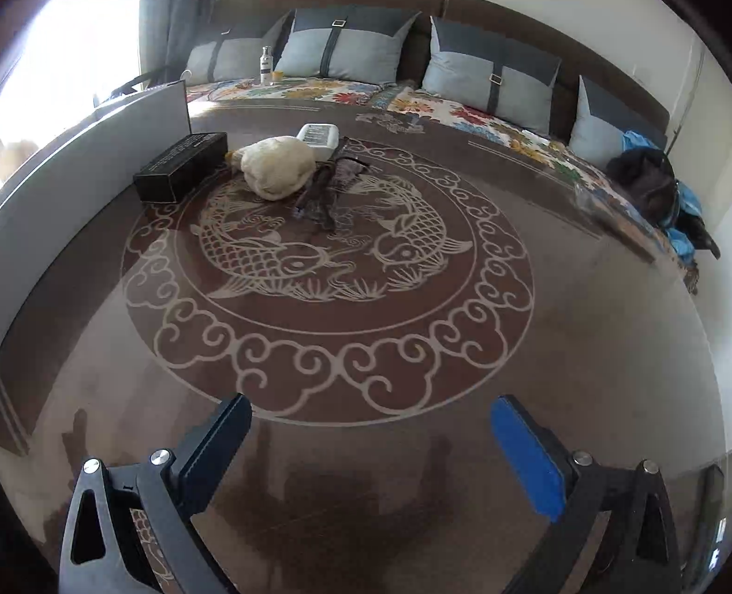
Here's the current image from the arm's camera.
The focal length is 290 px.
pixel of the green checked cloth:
Can't see any green checked cloth.
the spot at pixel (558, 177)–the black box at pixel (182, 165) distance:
55.6 centimeters.
